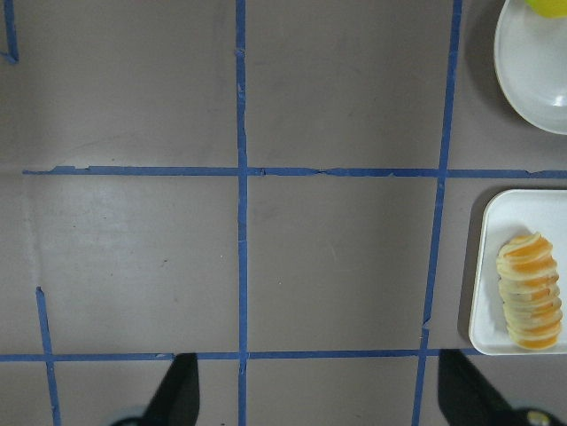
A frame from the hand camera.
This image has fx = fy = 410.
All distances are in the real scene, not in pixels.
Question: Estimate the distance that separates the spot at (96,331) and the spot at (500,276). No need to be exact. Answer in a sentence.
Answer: The distance separating the spot at (96,331) and the spot at (500,276) is roughly 0.52m.

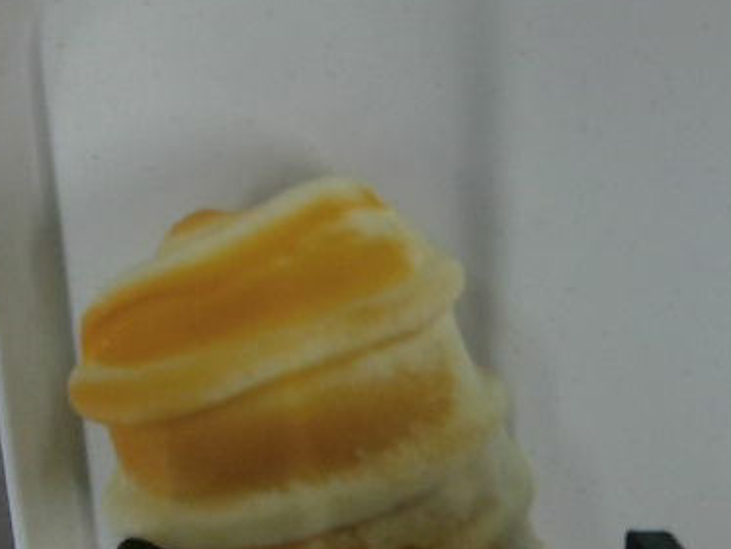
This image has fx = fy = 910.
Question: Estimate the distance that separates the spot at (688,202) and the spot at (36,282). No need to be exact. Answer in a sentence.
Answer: The distance separating the spot at (688,202) and the spot at (36,282) is roughly 0.12m.

